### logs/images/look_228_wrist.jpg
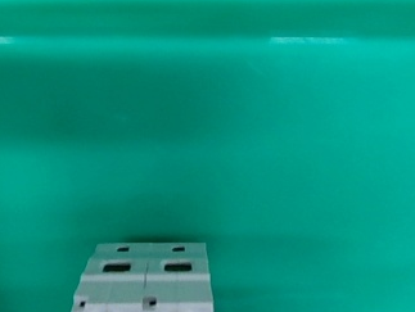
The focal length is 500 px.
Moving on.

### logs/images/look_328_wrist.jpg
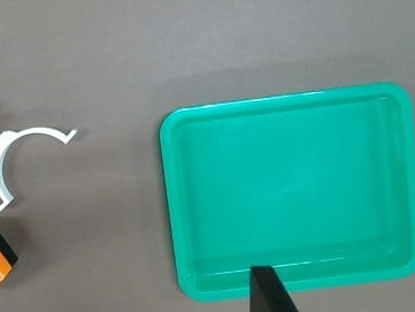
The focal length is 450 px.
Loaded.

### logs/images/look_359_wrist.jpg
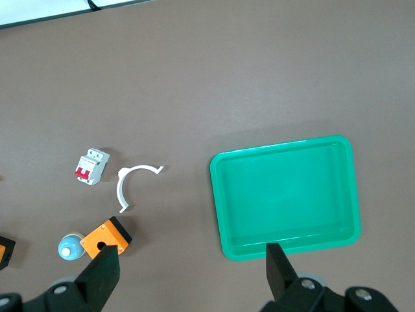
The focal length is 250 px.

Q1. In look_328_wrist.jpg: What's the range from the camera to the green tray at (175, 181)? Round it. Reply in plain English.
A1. The camera is separated from the green tray at (175, 181) by 60 centimeters.

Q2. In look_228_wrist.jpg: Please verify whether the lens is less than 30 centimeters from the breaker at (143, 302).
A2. yep

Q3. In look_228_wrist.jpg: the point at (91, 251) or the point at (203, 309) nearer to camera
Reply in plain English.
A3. Of the two, the point at (91, 251) and the point at (203, 309), the one nearest the camera is the point at (203, 309).

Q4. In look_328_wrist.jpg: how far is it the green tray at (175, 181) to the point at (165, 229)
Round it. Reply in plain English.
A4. The point at (165, 229) lies at a distance from the green tray at (175, 181) of about 8 centimeters.

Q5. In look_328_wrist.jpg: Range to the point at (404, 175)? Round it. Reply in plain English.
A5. The point at (404, 175) appears at a camera distance of 64 centimeters.

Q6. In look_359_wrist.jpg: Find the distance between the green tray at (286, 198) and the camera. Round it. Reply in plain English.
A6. The depth of the green tray at (286, 198) is 62 centimeters.

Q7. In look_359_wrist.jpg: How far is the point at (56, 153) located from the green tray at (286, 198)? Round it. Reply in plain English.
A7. The estimated distance from the green tray at (286, 198) to the point at (56, 153) is 58 centimeters.

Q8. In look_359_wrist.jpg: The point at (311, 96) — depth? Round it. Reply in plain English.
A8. The point at (311, 96) lies at roughly 60 centimeters from the camera.

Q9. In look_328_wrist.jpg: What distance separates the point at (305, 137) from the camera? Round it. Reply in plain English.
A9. Seen from the camera, the point at (305, 137) lies at a depth of 63 centimeters.

